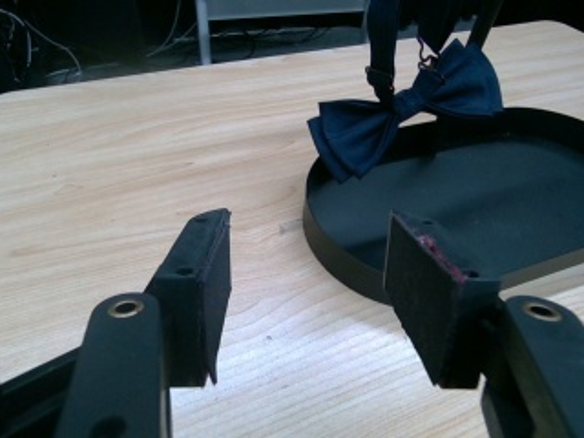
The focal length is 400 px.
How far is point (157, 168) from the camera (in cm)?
34.2
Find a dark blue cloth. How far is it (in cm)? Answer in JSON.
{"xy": [455, 90], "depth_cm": 24.5}
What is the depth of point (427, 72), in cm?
24.4
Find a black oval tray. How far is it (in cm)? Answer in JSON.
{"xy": [531, 185], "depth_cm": 34.0}
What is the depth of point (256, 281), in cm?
26.8
